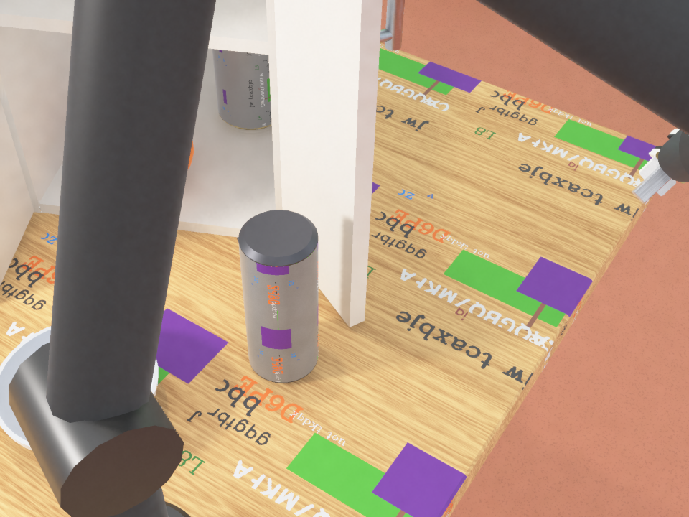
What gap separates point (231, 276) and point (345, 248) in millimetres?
134

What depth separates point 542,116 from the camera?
36.29 inches

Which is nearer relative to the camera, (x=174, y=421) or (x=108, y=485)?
(x=108, y=485)

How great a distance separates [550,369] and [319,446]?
111.2 cm

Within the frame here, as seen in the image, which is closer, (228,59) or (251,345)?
(251,345)

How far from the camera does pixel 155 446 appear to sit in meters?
0.431

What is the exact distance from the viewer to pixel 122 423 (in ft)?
1.357

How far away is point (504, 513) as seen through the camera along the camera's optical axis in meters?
1.479

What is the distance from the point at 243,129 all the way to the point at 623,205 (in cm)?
36.1

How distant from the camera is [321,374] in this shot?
2.269 ft

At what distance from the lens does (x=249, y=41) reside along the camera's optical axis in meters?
0.649

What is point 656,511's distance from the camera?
4.875 feet

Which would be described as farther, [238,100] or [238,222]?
[238,100]

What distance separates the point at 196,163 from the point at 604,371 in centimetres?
108.1

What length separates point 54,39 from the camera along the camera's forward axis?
79.2 cm

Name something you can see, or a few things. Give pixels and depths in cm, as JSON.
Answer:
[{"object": "can", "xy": [280, 294], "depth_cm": 60.9}]

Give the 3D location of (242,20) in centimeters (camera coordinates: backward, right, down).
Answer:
(-66.5, -7.4, -17.3)

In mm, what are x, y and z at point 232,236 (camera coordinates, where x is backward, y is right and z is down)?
(-793, -97, -19)
